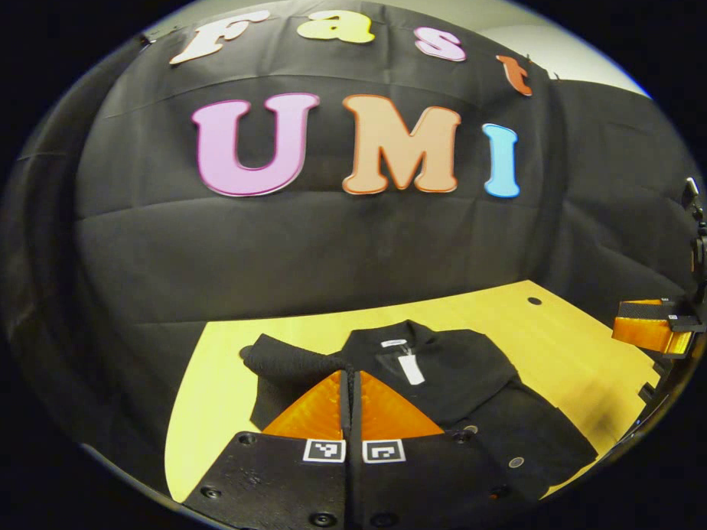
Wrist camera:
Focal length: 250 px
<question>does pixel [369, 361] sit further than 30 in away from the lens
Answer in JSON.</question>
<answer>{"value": false}</answer>
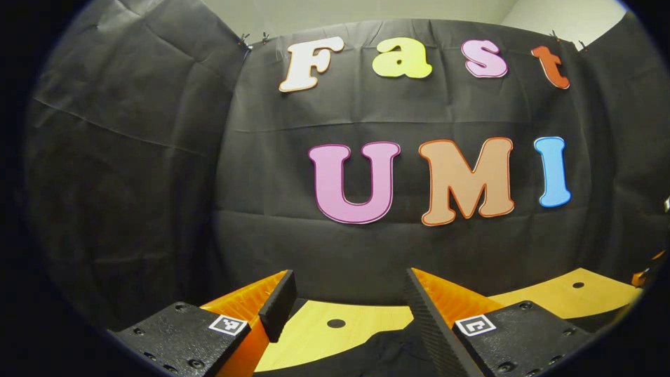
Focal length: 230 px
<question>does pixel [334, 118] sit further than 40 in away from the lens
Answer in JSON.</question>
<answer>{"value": false}</answer>
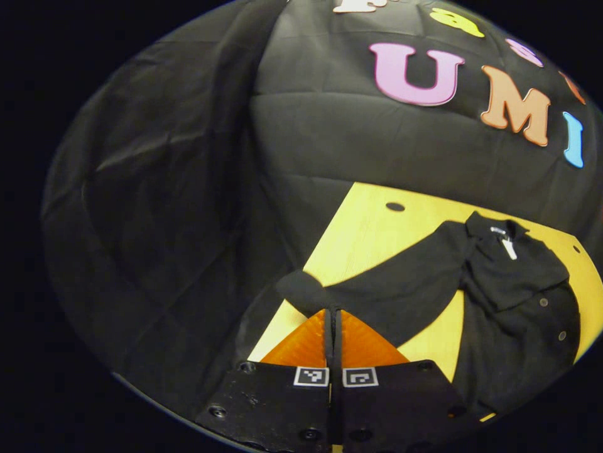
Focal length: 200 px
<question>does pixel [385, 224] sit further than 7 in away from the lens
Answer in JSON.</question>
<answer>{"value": true}</answer>
